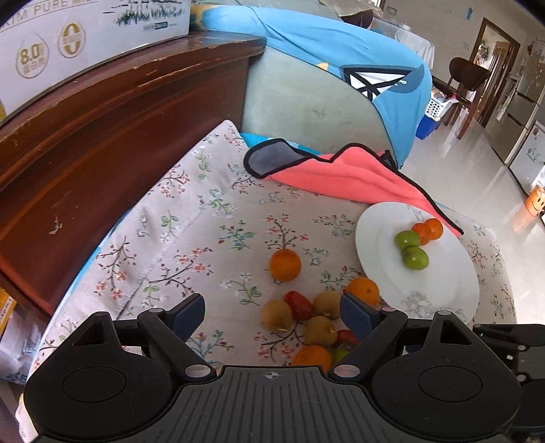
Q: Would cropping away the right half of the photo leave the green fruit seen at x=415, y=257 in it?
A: no
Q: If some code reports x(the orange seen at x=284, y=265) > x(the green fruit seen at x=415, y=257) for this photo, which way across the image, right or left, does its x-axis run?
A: left
